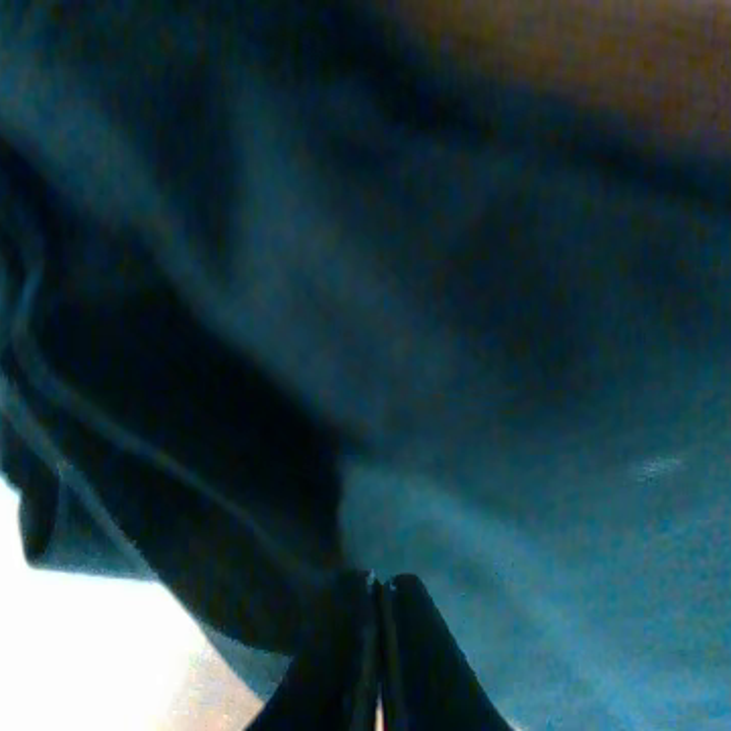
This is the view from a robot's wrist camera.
Still short of the dark garment at (346,323) after the jaws advance 6 cm straight ahead?
(A) No
(B) Yes
Answer:
(A)
Looking at the image, how far left or right of the fingertips is the dark garment at (346,323)?
Answer:
0.6 cm to the left
Teleop question: on the wrist feed, do I drive up or down to aim at the dark garment at (346,323)?
(A) down
(B) up
Answer:
(B)
